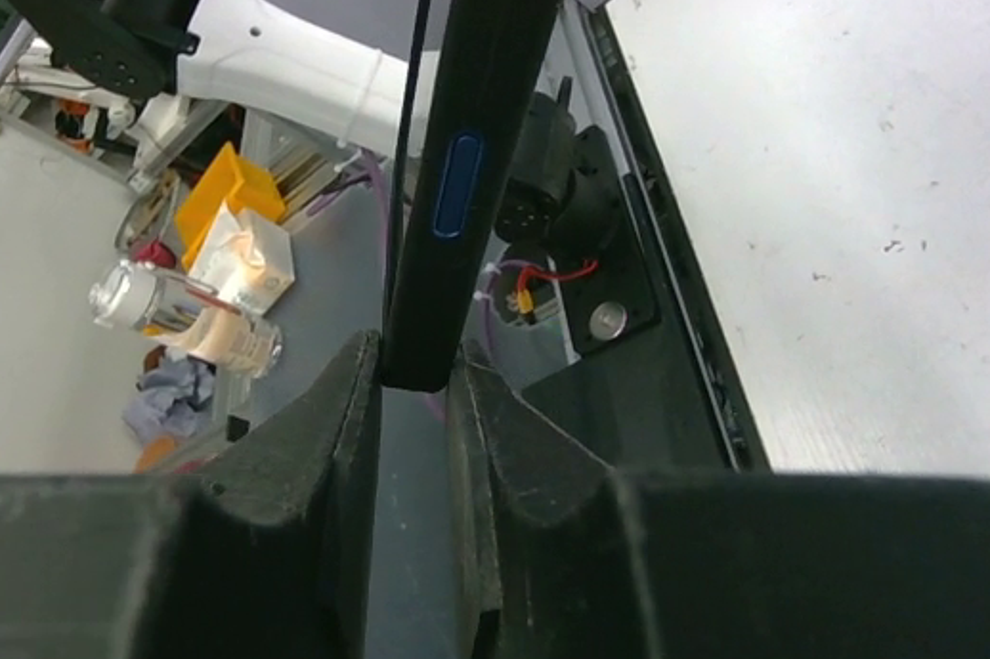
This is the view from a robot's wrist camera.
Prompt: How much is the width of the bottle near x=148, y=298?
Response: 0.072 meters

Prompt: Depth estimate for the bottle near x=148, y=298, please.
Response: 0.746 meters

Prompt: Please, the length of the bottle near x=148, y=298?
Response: 0.205 meters

